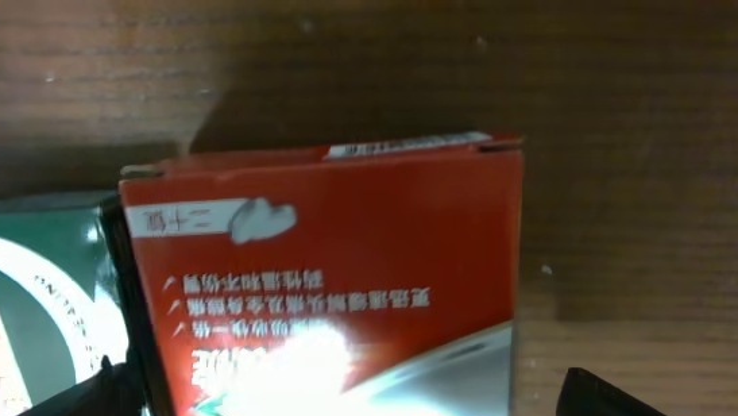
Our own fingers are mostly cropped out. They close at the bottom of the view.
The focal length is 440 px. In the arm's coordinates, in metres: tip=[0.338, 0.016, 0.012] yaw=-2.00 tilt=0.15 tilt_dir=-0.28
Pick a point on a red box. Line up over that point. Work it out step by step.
Red box: at (340, 311)
Where the gripper would land: (347, 402)
Gap right in the picture ≈ -0.001 m
Gap up in the picture ≈ 0.025 m
Picture right, in the arm's axes = (cos(yaw), sin(yaw)) = (cos(-2.00), sin(-2.00)) = (-0.416, -0.909)
Picture up, in the arm's axes = (-sin(yaw), cos(yaw)) = (0.909, -0.416)
Move = gap right × picture right + gap up × picture up = -0.001 × (-0.416, -0.909) + 0.025 × (0.909, -0.416) = (0.023, -0.009) m
Goal = tip + move = (0.338, 0.016) + (0.023, -0.009) = (0.361, 0.007) m
Distance to move = √(0.023² + (-0.009)²) = 0.025 m
Already lined up (within 0.02 m)? 0.025 ≥ 0.02, so no
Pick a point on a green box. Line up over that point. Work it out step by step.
Green box: at (2, 324)
Where the gripper would land: (347, 402)
Gap right in the picture ≈ -0.074 m
Gap up in the picture ≈ 0.017 m
Picture right, in the arm's axes = (cos(yaw), sin(yaw)) = (cos(-2.00), sin(-2.00)) = (-0.416, -0.909)
Picture up, in the arm's axes = (-sin(yaw), cos(yaw)) = (0.909, -0.416)
Move = gap right × picture right + gap up × picture up = -0.074 × (-0.416, -0.909) + 0.017 × (0.909, -0.416) = (0.046, 0.060) m
Goal = tip + move = (0.338, 0.016) + (0.046, 0.060) = (0.384, 0.076) m
Distance to move = √(0.046² + 0.060²) = 0.076 m
Already lined up (within 0.02 m)? 0.076 ≥ 0.02, so no
